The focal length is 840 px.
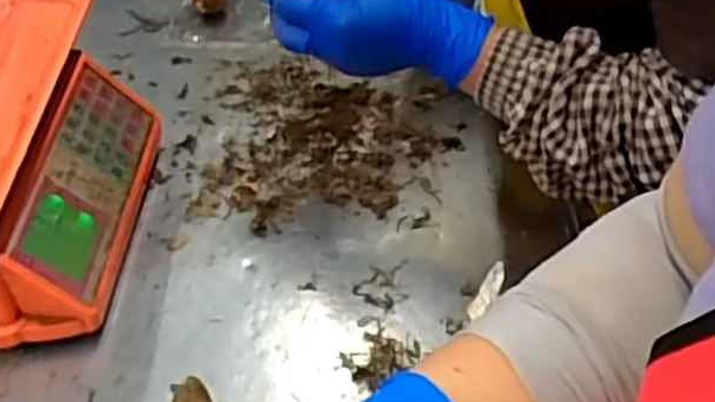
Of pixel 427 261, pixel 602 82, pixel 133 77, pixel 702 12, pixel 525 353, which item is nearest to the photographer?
pixel 525 353

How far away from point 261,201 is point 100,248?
14.0 cm

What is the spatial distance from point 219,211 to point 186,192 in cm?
3.5

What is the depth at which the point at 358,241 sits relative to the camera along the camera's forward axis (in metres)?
0.678

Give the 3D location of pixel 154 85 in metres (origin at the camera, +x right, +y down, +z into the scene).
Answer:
(-0.194, -0.111, 0.794)

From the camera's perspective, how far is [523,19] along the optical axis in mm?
597

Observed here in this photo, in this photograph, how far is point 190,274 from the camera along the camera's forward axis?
2.119 ft

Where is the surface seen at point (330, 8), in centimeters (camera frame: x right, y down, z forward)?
(-1.9, -13.3, 57.0)

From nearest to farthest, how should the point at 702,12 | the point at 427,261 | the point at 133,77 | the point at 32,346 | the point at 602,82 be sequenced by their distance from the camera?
the point at 702,12, the point at 602,82, the point at 32,346, the point at 427,261, the point at 133,77

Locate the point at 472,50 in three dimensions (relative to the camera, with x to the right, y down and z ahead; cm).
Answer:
(7.9, -10.4, 56.6)

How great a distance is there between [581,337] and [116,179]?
1.351 feet

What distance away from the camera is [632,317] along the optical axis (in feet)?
1.212

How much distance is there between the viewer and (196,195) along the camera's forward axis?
69.7cm

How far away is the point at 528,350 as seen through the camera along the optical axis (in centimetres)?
35.7

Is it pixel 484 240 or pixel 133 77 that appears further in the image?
pixel 133 77

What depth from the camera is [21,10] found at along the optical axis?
0.661 meters

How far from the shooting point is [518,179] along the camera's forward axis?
2.403 feet

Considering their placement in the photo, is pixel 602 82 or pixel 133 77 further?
pixel 133 77

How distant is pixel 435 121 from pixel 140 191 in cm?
27.3

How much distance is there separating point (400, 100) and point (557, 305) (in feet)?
1.417

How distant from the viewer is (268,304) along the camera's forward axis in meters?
0.634

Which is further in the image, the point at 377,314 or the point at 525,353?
the point at 377,314

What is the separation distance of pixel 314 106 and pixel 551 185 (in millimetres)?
264
